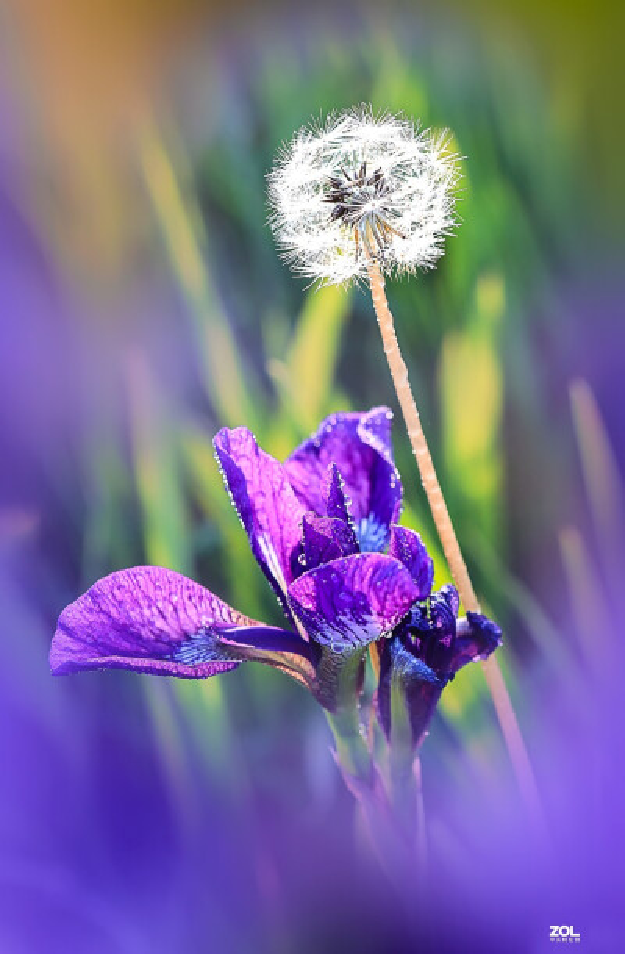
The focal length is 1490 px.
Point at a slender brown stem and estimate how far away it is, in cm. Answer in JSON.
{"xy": [449, 537], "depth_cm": 35.8}
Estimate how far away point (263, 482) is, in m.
0.336
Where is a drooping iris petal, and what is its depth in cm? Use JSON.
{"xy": [150, 626], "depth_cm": 32.7}
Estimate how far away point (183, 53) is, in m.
0.371
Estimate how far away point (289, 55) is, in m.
0.372
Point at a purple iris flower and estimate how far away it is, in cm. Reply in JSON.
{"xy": [297, 559], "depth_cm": 33.9}
